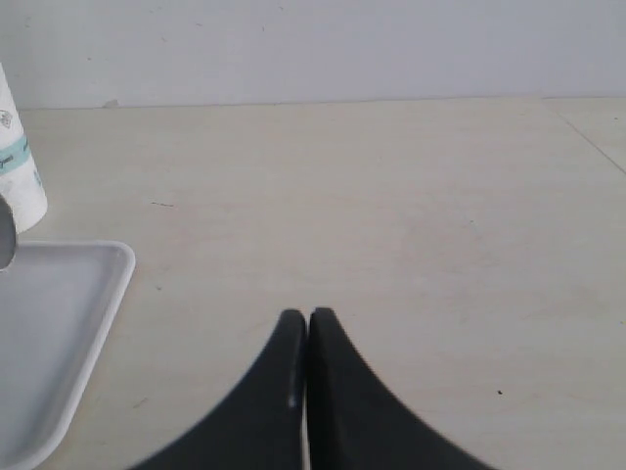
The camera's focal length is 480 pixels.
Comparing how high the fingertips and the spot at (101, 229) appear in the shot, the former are lower.
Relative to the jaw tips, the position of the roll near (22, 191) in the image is higher.
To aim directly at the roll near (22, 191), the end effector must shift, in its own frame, down.
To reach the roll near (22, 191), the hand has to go left.
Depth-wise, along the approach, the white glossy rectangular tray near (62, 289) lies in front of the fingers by 8.7 in.
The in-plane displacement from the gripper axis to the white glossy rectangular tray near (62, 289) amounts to 7.2 in left and 4.2 in down.
